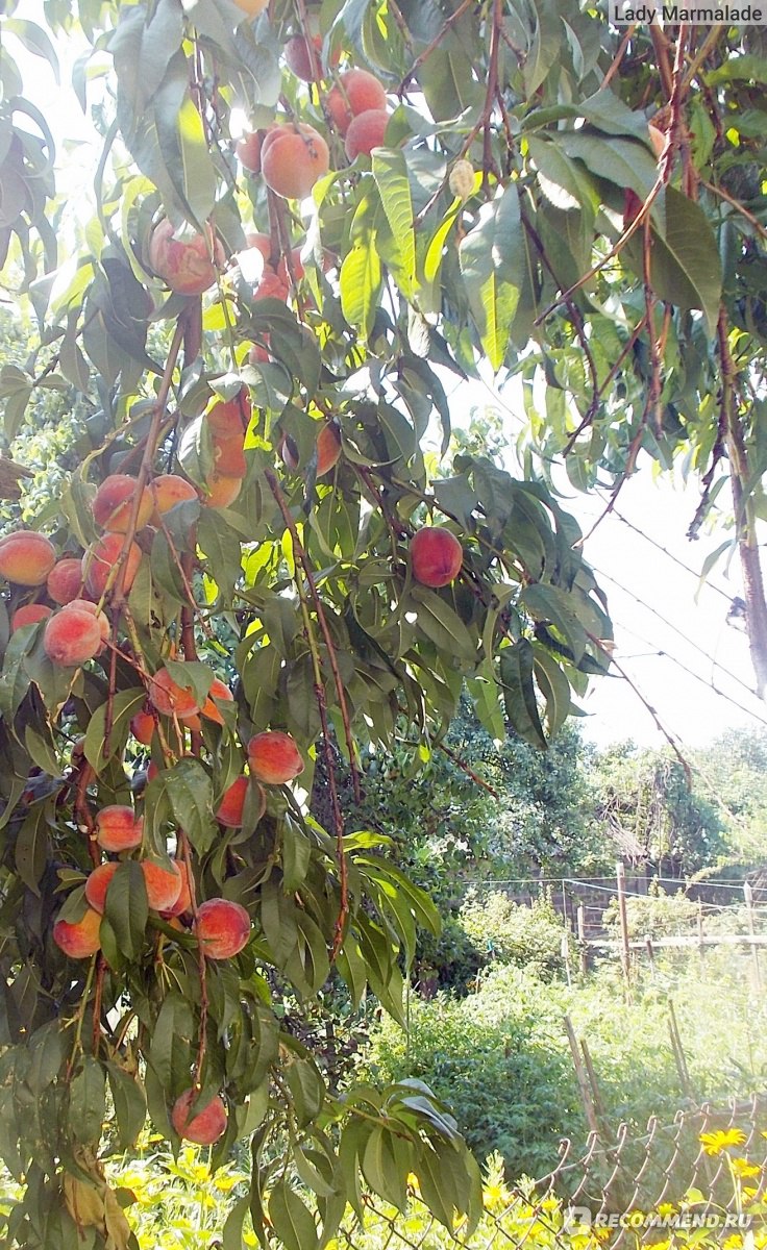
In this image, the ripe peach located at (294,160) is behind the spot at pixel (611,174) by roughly 37.2 cm.
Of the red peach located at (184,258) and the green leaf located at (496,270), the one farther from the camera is the red peach.
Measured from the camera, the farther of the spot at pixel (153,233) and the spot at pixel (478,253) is the spot at pixel (153,233).
